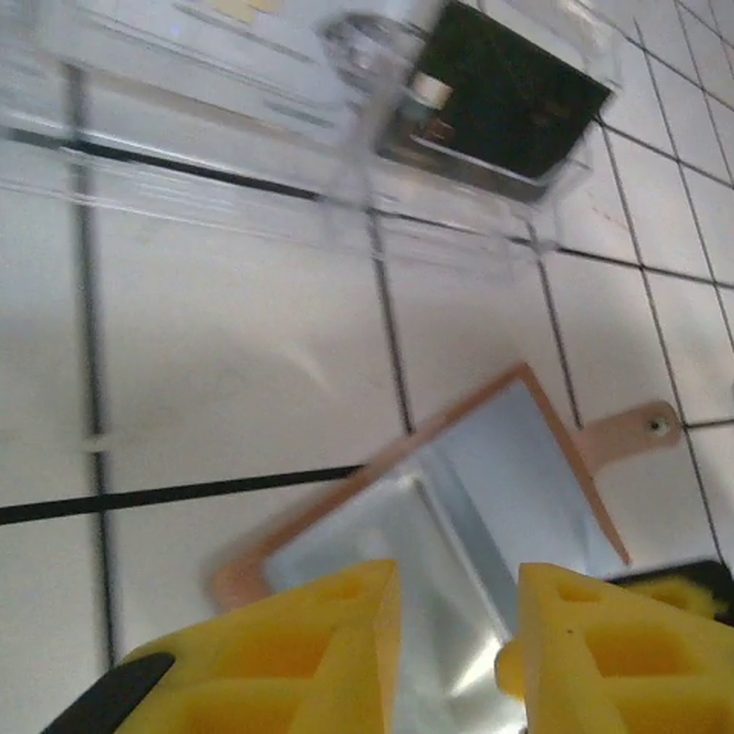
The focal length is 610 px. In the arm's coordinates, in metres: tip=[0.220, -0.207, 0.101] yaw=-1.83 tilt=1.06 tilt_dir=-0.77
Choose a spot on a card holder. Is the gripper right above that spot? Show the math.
Card holder: pixel (491, 474)
Going straight down, the gripper lands at: (219, 603)
Gap right in the image ~ 0.097 m
Gap up in the image ~ 0.048 m
Image right, in the arm's axes = (cos(yaw), sin(yaw)) = (cos(-1.83), sin(-1.83)) = (-0.256, -0.967)
Image up, in the arm's axes = (-sin(yaw), cos(yaw)) = (0.967, -0.256)
Move = gap right * image right + gap up * image up = 0.097 * (-0.256, -0.967) + 0.048 * (0.967, -0.256) = (0.022, -0.106) m
Goal = tip + move = (0.220, -0.207) + (0.022, -0.106) = (0.242, -0.313) m
Length of the move = sqrt(0.022**2 + (-0.106)**2) = 0.108 m
Lined up (within 0.02 m)? 0.108 >= 0.02, so no
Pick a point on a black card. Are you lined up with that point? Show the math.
Black card: pixel (505, 92)
Going straight down, the gripper lands at: (219, 603)
Gap right in the image ~ 0.051 m
Gap up in the image ~ 0.168 m
Image right, in the arm's axes = (cos(yaw), sin(yaw)) = (cos(-1.83), sin(-1.83)) = (-0.256, -0.967)
Image up, in the arm's axes = (-sin(yaw), cos(yaw)) = (0.967, -0.256)
Move = gap right * image right + gap up * image up = 0.051 * (-0.256, -0.967) + 0.168 * (0.967, -0.256) = (0.149, -0.092) m
Goal = tip + move = (0.220, -0.207) + (0.149, -0.092) = (0.369, -0.299) m
Length of the move = sqrt(0.149**2 + (-0.092)**2) = 0.175 m
Lined up (within 0.02 m)? 0.175 >= 0.02, so no
